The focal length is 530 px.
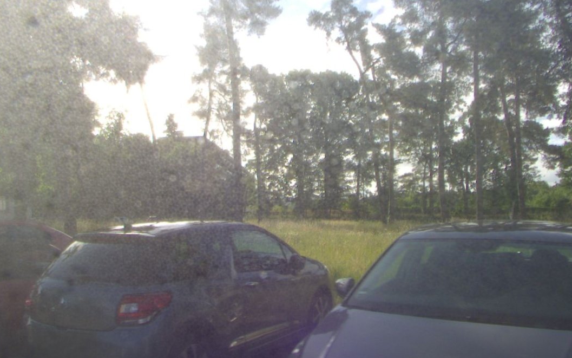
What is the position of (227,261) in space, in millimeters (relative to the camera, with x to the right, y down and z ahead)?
(-536, 716, 4721)

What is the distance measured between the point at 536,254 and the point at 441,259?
2.37ft

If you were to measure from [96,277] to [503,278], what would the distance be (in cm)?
354

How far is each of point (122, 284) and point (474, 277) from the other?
310cm

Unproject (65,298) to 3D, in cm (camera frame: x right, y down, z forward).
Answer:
(-173, 89, 399)

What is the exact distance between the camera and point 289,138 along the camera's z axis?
54699mm

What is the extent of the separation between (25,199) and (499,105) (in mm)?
40710

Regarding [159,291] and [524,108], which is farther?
[524,108]

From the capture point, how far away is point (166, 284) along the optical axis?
4.03 m

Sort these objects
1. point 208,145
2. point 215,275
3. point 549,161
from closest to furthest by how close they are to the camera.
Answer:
1. point 215,275
2. point 549,161
3. point 208,145

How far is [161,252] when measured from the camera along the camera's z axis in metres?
4.23

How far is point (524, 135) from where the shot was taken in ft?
160

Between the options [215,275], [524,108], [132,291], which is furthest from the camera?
[524,108]

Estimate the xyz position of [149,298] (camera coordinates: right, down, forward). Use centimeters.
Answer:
(-104, 87, 389)

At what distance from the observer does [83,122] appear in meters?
16.9

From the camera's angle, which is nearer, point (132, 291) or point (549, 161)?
point (132, 291)

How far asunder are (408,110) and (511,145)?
1231 cm

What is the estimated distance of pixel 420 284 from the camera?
4441mm

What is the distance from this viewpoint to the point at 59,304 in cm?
403

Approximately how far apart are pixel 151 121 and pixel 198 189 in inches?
559

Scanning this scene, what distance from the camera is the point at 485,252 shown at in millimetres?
3434

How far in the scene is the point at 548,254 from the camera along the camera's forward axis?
3.61 m

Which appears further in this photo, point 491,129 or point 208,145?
point 208,145
